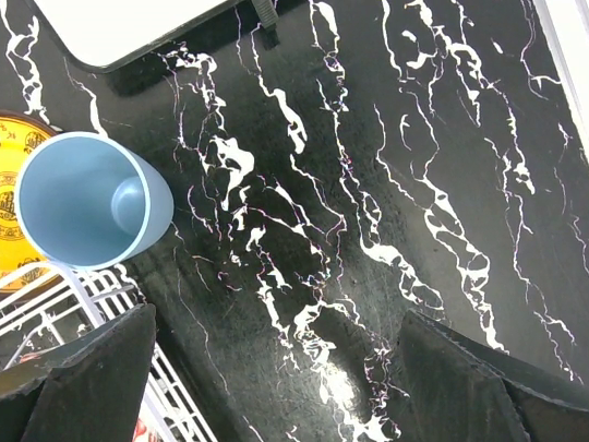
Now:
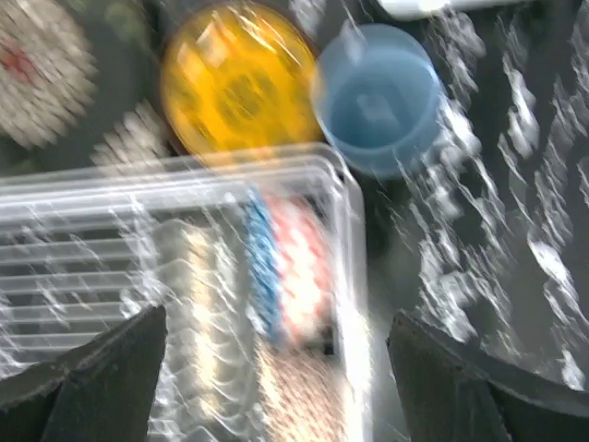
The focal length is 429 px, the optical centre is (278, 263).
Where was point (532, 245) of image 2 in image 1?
[368, 250]
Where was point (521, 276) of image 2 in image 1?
[372, 285]
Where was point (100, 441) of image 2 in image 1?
on the gripper
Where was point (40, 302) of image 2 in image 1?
out of view
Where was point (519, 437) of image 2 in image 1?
on the gripper
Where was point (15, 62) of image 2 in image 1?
out of view
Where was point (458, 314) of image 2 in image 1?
[328, 348]
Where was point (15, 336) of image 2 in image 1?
out of view
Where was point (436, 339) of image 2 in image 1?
on the gripper
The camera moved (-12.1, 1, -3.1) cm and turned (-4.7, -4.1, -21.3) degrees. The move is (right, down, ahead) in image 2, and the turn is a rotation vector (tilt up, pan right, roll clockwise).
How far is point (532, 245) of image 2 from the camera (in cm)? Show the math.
In image 1: (368, 250)
Lens distortion: small
Corrected for the turn = (368, 250) rotated by (4.7, 4.1, 21.3) degrees = (405, 255)
Parallax in x = 405 - 532 = -127 px
Pixels from centre = 405 - 278 = 127 px
Depth = (focal length * move right - pixels from centre * move ahead) / parallax = (429 * (-12.1) - 127 * (-3.1)) / (-127) = (-5190.9 - (-393.7)) / (-127) = -4797.2 / (-127) = 37.8 cm
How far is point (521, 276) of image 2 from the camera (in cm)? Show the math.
In image 1: (372, 285)
Lens distortion: small
Corrected for the turn = (372, 285) rotated by (4.7, 4.1, 21.3) degrees = (395, 289)
Parallax in x = 395 - 521 = -126 px
Pixels from centre = 395 - 278 = 117 px
Depth = (focal length * move right - pixels from centre * move ahead) / parallax = (429 * (-12.1) - 117 * (-3.1)) / (-126) = (-5190.9 - (-362.7)) / (-126) = -4828.2 / (-126) = 38.3 cm
